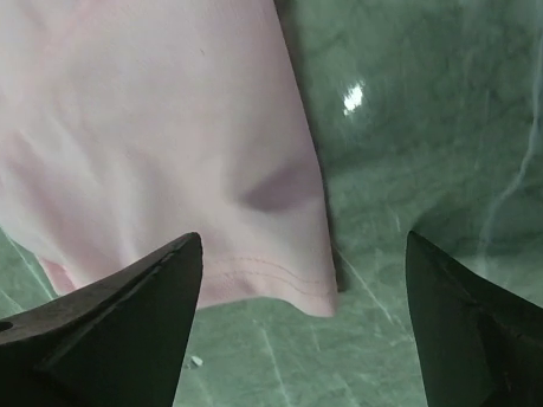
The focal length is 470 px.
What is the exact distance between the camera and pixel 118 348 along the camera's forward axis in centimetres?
9.3

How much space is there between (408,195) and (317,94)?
0.134ft

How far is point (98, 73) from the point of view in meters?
0.154

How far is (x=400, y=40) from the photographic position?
0.364ft

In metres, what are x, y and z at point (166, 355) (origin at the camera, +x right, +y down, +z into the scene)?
(-0.026, 0.037, 0.119)

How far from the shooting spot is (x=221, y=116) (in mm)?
145

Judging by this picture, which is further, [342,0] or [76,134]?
[76,134]

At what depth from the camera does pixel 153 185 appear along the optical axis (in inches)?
6.95

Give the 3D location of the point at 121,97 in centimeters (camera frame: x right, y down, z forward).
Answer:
(-4.9, -3.5, 15.7)

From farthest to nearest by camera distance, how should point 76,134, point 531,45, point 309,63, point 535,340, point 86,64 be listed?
point 76,134, point 86,64, point 309,63, point 531,45, point 535,340

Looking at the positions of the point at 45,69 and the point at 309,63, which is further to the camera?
the point at 45,69

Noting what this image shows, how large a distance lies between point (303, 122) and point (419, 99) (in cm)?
3.4

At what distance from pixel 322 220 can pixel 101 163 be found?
0.286ft

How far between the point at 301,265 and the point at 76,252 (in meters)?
0.114

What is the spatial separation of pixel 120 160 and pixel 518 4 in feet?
0.453

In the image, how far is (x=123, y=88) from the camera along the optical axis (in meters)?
0.154

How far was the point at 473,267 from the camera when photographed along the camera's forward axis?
0.143m

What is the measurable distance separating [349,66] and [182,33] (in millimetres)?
49

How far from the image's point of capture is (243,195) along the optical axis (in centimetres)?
16.0

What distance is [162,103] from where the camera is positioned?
152 mm

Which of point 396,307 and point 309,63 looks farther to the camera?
point 396,307

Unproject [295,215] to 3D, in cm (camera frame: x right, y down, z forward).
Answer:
(0.8, 0.4, 15.5)

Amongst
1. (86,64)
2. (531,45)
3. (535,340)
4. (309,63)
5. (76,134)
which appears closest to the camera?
(535,340)
